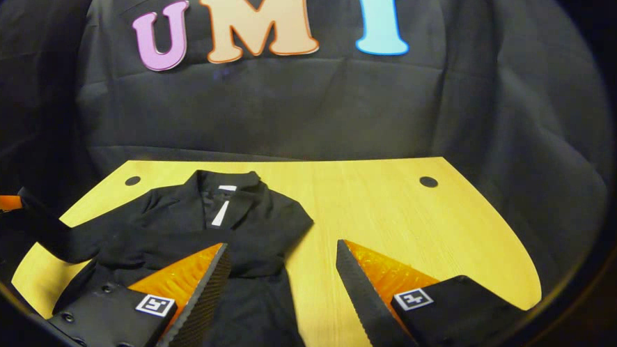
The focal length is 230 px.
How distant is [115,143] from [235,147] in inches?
25.16

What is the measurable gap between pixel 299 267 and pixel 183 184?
14.79 inches

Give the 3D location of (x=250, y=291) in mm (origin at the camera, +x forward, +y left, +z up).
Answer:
(282, 77, -194)

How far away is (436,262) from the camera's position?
310 mm

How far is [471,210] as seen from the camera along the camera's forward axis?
0.426m

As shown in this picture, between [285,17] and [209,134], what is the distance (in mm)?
543

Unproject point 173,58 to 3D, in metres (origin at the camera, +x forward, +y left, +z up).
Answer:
(0.633, 0.475, 0.483)

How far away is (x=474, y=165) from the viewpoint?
28.39 inches

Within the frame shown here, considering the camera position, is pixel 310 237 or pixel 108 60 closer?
pixel 310 237

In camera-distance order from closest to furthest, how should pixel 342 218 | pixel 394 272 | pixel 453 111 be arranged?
pixel 394 272
pixel 342 218
pixel 453 111

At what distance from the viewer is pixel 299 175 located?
597 millimetres

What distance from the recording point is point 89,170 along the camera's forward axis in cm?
77.8

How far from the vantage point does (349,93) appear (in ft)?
2.180

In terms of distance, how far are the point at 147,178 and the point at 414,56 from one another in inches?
36.06

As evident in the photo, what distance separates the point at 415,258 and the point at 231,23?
0.852 m

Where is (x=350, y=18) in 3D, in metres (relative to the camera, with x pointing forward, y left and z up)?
(0.540, -0.149, 0.524)

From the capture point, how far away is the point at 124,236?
0.314 metres

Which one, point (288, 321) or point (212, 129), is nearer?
point (288, 321)

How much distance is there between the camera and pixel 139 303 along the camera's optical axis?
0.185 ft

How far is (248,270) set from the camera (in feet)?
0.995

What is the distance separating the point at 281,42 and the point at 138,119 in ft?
2.231

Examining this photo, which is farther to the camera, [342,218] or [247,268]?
[342,218]

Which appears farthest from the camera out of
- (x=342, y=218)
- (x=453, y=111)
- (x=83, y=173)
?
(x=83, y=173)
